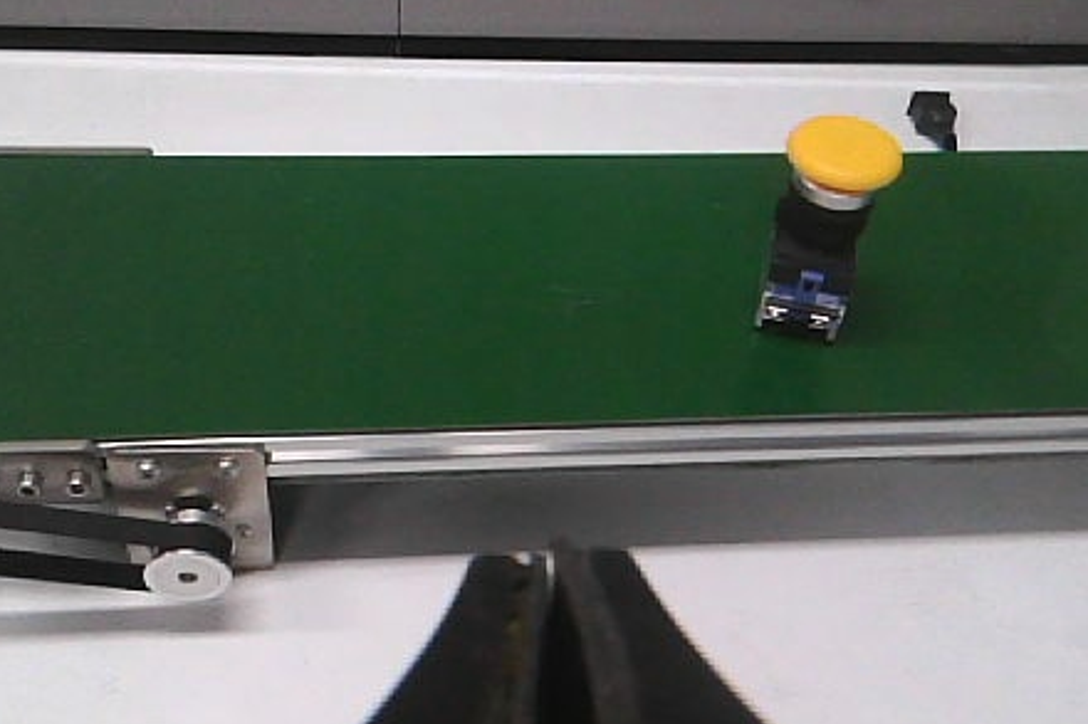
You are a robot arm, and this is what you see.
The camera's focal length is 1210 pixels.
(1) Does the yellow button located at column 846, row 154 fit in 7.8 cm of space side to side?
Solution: Yes
